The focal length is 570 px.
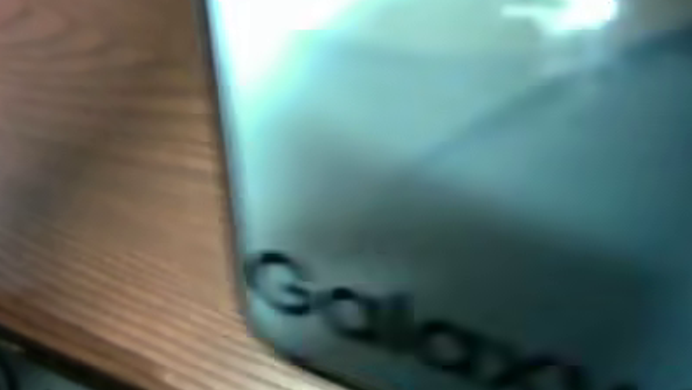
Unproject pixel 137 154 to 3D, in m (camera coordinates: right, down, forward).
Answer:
(-0.127, -0.024, 0.367)

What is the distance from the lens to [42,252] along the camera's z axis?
15.30 inches

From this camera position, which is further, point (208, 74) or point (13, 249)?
point (13, 249)

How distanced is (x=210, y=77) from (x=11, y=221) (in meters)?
0.168

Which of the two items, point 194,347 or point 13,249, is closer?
point 194,347

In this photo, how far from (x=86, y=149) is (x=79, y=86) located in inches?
1.53

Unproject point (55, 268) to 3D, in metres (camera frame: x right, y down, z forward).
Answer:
(-0.187, 0.048, 0.387)

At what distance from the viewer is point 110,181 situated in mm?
373

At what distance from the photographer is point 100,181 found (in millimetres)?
375

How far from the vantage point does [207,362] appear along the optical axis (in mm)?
363

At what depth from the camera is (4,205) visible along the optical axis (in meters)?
0.394

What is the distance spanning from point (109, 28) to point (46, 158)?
0.092 meters

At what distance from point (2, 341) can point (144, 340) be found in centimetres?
8.5

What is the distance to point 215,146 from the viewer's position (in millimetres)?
353

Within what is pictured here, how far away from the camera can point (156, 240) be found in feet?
1.205

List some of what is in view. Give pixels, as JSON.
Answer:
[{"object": "screen", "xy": [589, 181]}]

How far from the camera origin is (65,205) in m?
0.382
